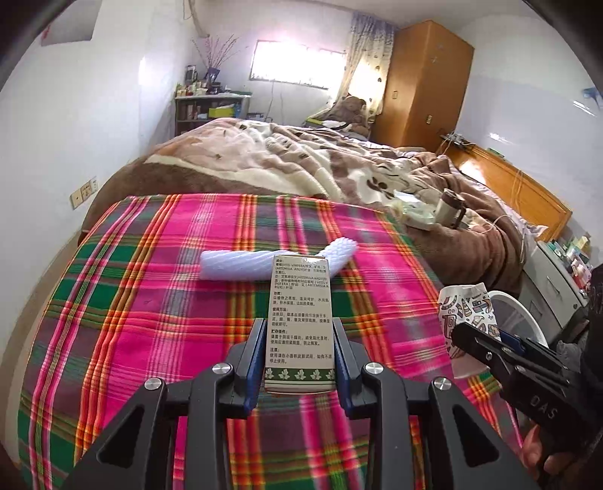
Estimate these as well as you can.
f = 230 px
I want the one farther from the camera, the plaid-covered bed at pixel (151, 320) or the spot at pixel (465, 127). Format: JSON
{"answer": "spot at pixel (465, 127)"}
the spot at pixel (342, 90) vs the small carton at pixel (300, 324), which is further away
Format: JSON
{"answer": "spot at pixel (342, 90)"}
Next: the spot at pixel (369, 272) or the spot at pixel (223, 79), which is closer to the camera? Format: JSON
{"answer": "spot at pixel (369, 272)"}
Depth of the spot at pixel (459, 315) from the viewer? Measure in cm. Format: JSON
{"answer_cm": 15}
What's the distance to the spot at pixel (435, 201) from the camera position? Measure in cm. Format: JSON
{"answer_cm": 80}
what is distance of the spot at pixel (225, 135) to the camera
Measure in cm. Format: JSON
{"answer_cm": 91}
